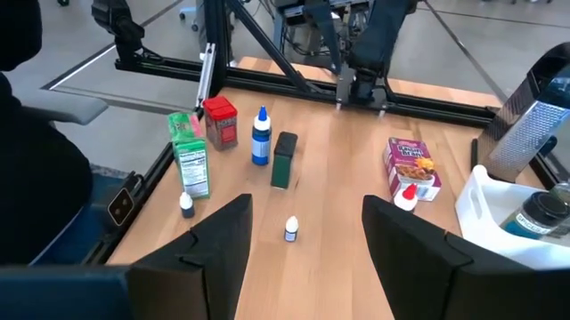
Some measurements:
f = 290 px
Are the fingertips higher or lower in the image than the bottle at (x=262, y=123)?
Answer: lower
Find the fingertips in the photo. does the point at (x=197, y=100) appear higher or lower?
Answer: higher
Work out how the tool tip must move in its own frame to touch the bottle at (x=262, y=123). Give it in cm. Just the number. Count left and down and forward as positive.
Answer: [4.8, 6.0, 38.1]
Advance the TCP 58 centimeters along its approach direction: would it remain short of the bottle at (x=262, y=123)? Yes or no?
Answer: no
